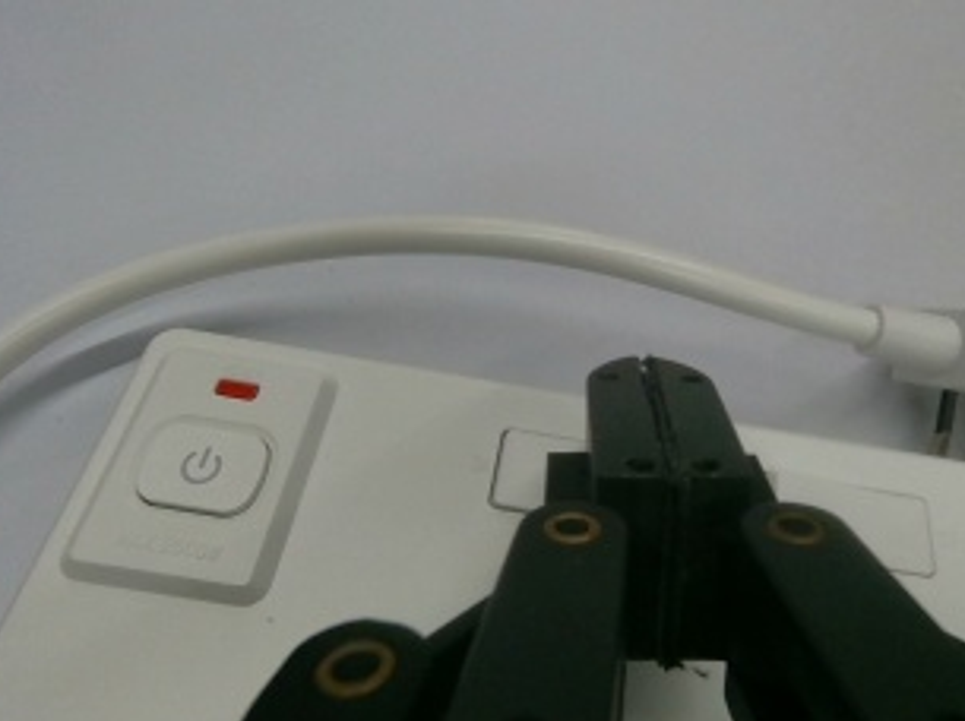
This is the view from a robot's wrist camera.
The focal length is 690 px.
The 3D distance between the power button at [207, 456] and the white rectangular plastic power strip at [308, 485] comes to 1.5 cm.
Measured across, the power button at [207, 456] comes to 1.8 cm.
